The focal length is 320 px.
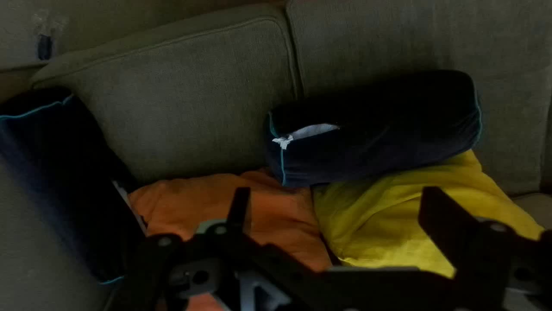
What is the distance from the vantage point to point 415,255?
0.520m

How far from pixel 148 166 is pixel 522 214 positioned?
74.3 centimetres

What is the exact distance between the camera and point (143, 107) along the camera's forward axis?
65.0cm

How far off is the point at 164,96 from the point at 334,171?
1.220ft

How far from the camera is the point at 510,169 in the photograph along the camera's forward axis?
2.577 ft

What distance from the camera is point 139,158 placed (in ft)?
2.294

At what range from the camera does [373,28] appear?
2.069 feet

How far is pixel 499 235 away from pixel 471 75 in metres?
0.693

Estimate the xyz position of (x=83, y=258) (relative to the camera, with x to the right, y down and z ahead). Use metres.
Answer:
(-0.404, 0.209, 0.658)

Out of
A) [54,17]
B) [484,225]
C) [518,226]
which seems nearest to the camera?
[484,225]

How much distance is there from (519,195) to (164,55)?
913 millimetres

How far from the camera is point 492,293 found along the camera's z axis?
0.249 ft

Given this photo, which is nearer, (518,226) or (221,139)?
(518,226)

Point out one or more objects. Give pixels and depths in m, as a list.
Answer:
- yellow pillow (397, 216): 0.558 m
- orange pillow (185, 203): 0.639 m

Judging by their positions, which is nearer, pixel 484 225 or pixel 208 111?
pixel 484 225

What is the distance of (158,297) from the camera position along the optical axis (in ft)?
0.272

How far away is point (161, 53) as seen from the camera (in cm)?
60.7

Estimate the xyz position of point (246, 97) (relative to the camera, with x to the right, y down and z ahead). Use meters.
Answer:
(-0.067, -0.123, 0.654)
